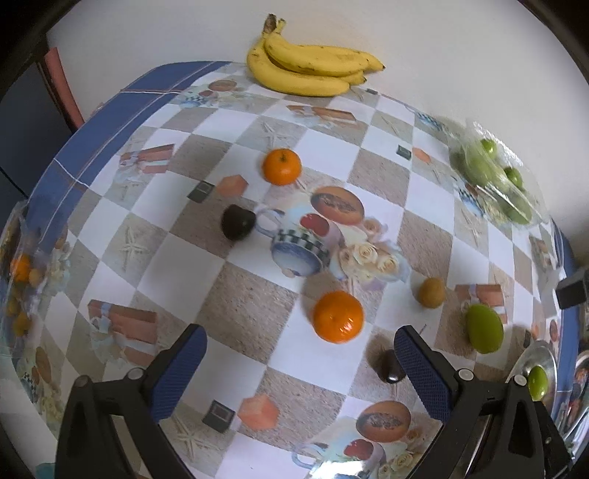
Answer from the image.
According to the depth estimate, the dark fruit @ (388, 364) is 5.7 in from the camera.
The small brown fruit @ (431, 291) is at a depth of 6.5 in.
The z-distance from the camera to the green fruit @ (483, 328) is 5.9 in.
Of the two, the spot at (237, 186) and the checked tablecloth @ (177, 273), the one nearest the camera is the checked tablecloth @ (177, 273).
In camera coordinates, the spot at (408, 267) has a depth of 7.6 in.
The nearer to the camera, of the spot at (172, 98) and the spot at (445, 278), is the spot at (445, 278).
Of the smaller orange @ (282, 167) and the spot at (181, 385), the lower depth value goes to the spot at (181, 385).
